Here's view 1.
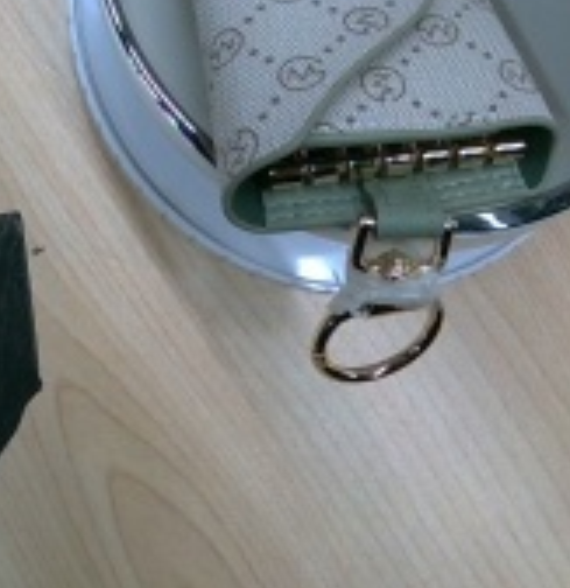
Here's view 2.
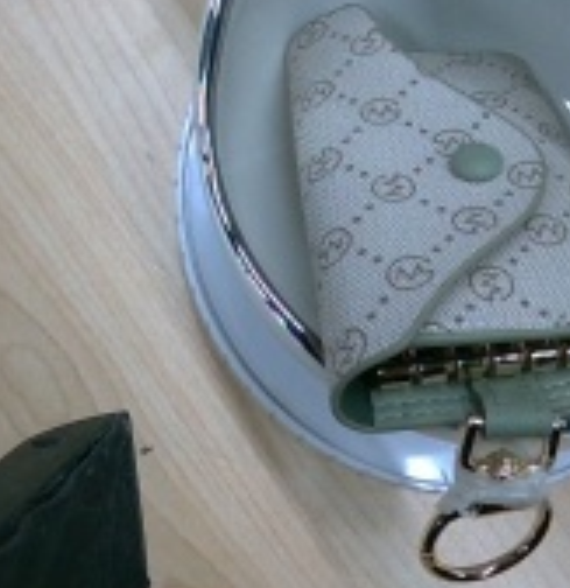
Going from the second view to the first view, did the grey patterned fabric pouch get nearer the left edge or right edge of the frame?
left edge

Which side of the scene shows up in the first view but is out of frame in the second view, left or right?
right

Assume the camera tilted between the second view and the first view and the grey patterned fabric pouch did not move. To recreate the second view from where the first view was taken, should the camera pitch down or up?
up

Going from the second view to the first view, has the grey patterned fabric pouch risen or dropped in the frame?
risen

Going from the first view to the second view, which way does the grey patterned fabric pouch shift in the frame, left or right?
right

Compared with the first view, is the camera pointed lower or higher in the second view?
higher

